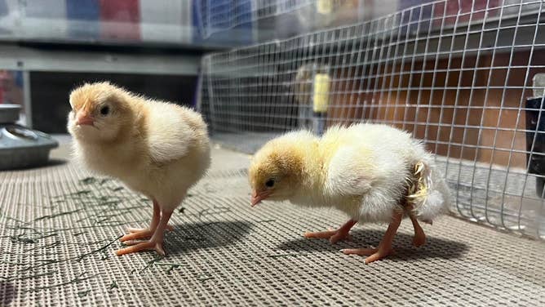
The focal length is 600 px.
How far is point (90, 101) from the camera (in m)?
0.263
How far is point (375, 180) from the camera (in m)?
0.262
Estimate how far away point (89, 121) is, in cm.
26.2
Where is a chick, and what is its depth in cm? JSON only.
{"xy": [353, 179], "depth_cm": 26.2}
